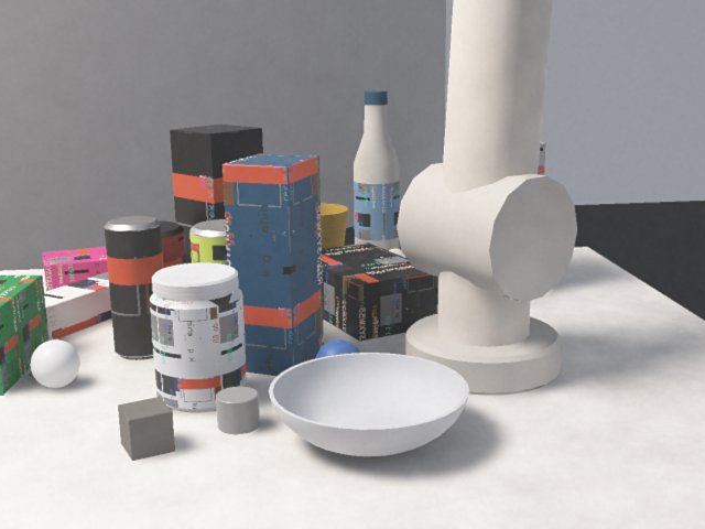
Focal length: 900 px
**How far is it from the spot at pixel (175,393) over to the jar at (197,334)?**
5.7 cm

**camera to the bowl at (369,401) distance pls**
75.0 cm

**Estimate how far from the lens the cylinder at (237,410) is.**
70.4 cm

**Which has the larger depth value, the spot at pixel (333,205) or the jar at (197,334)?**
the spot at pixel (333,205)

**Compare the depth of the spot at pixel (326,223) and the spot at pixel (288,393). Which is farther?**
the spot at pixel (326,223)

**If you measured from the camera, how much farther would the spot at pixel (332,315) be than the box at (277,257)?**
17.0 cm

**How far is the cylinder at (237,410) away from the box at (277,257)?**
15.5 cm

